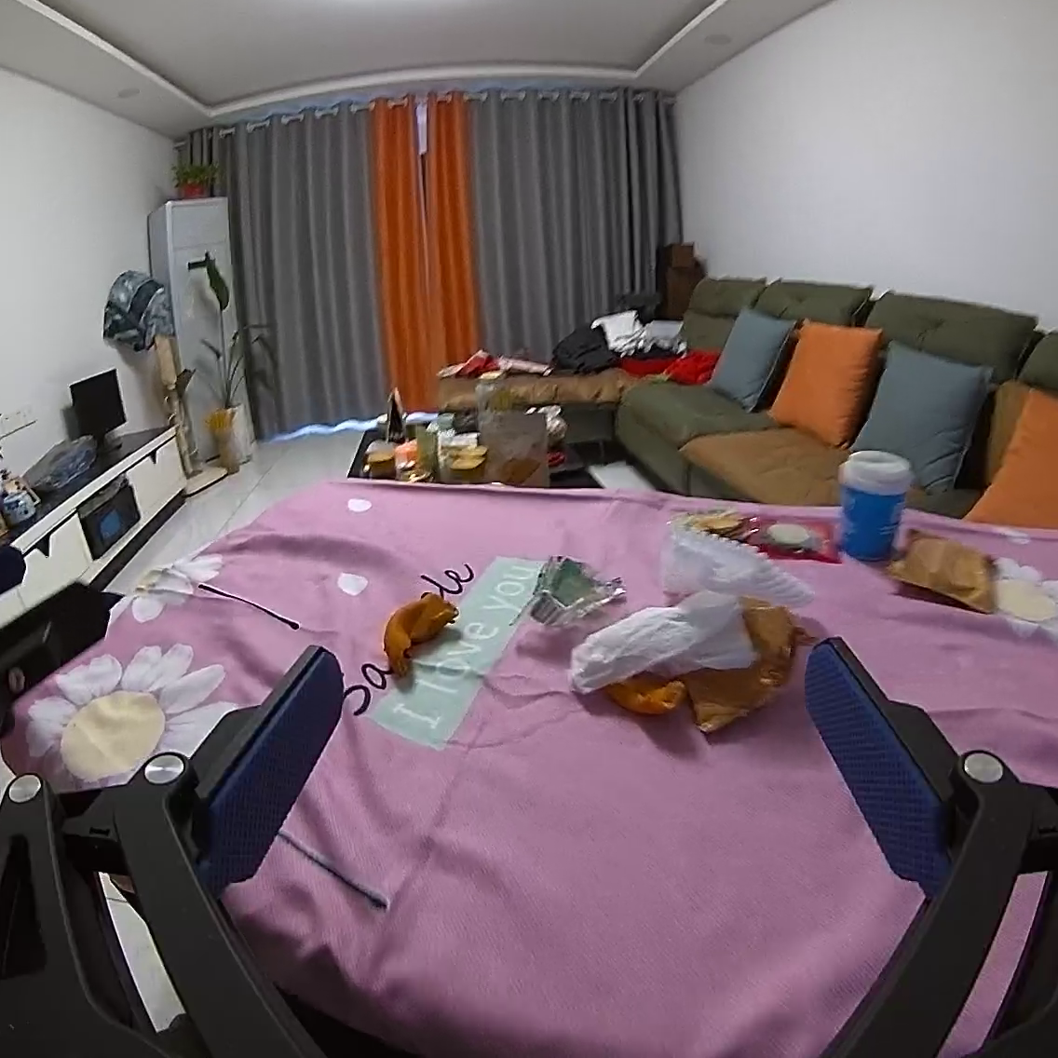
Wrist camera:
the crumpled foil wrapper at <576, 589> vs the white tissue, which is further away
the crumpled foil wrapper

closest to cam between the orange peel and the brown wrapper at <753, 672>?
the brown wrapper

What is the true 3D distance from the white plastic bag at <725, 570> to the crumpled foil wrapper at <576, 589>?
10.0 cm

How far away from the viewer does the pink flowered tablecloth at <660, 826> sit?
20.3 cm

distance from camera to the blue cup?
38.1 cm

What's the biggest dimension of the white tissue?
9.1 cm

Tell me the distance between the camera and the white plastic bag.
27.2 cm

